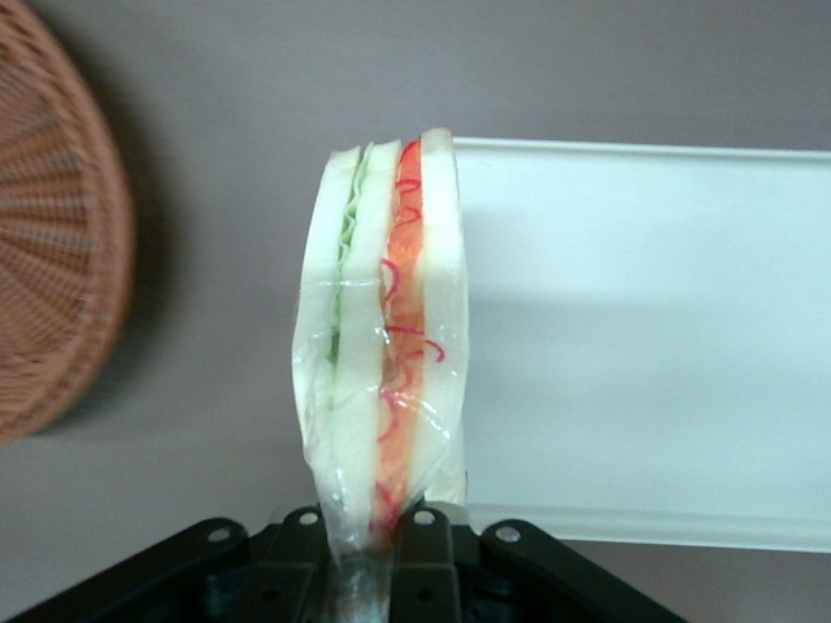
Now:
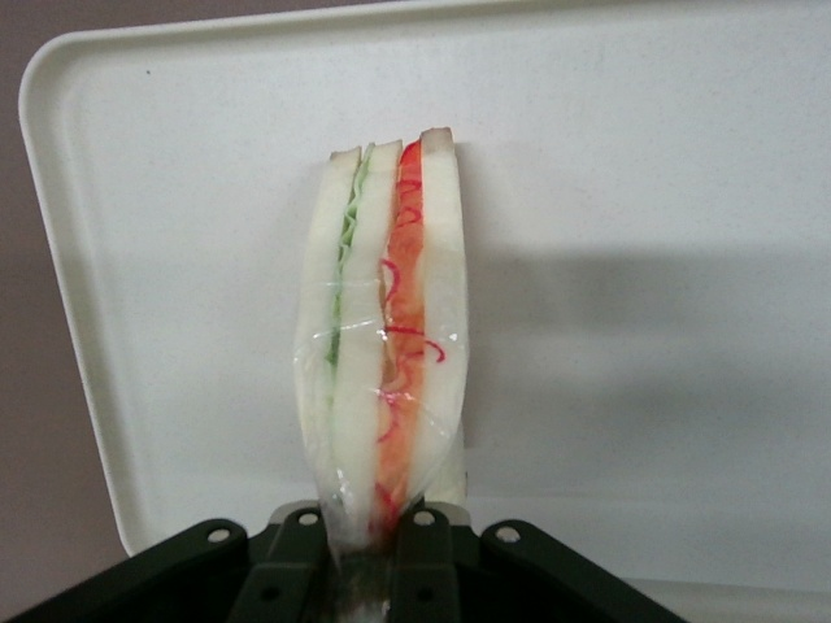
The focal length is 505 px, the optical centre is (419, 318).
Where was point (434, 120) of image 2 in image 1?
[680, 214]
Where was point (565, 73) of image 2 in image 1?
[764, 195]
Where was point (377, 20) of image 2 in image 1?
[658, 152]
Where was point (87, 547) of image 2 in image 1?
hidden
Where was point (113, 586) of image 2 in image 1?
on the gripper
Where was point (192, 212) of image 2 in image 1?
[502, 257]
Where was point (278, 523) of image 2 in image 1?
on the gripper
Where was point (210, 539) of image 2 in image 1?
on the gripper
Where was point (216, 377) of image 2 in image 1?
[491, 373]
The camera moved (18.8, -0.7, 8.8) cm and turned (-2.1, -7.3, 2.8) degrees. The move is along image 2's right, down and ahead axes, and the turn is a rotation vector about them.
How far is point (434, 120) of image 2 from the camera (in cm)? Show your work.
Match in image 1: (680, 214)
Lens distortion: small
Without the rotation = (680, 214) rotated by (2.1, 7.3, -2.8) degrees = (764, 170)
Disparity in x = 764 - 434 = 330 px
Pixels from centre = 764 - 419 = 345 px
Depth = (focal length · move right - pixels from centre · move ahead) / disparity = (505 · 18.8 - 345 · 8.8) / 330 = (9494 - 3036) / 330 = 6458 / 330 = 19.6 cm
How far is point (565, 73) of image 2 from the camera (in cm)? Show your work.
Match in image 1: (764, 195)
Lens distortion: small
Without the rotation = (764, 195) rotated by (2.1, 7.3, -2.8) degrees = (865, 141)
Disparity in x = 865 - 565 = 300 px
Pixels from centre = 865 - 419 = 446 px
Depth = (focal length · move right - pixels from centre · move ahead) / disparity = (505 · 18.8 - 446 · 8.8) / 300 = (9494 - 3924.8) / 300 = 5569.2 / 300 = 18.6 cm
